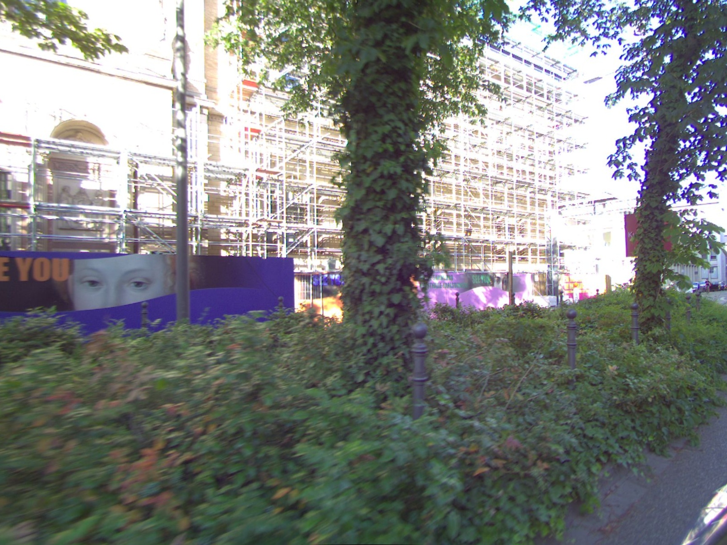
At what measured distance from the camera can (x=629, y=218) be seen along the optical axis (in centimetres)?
1512

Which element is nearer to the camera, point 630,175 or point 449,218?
point 630,175

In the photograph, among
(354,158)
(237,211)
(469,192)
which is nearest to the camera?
(354,158)

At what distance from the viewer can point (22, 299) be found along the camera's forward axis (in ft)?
23.0

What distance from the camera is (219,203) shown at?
21.2 metres

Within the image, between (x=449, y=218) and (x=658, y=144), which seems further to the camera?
(x=449, y=218)

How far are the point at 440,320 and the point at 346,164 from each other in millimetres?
5175

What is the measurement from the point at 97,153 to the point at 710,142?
17.5 m

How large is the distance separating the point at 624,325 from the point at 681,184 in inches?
94.1

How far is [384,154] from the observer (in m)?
3.75

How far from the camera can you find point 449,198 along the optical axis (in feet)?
97.8

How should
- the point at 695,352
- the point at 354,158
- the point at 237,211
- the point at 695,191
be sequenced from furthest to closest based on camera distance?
the point at 237,211 → the point at 695,191 → the point at 695,352 → the point at 354,158

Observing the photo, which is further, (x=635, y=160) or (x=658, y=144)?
(x=635, y=160)

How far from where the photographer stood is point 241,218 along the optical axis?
18449mm

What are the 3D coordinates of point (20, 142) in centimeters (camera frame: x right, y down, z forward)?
(-1114, -407, 1471)

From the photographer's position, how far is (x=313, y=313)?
386 cm

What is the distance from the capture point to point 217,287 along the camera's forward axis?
8.71 m

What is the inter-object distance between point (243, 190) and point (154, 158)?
17.8 feet

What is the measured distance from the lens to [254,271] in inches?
361

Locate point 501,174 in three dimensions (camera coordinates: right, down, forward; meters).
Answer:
(8.99, -6.14, 29.18)

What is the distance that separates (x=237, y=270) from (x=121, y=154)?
31.5 ft

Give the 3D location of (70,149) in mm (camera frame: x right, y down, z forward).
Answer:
(-10088, -4075, 15591)

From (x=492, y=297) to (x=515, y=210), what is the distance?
1199cm
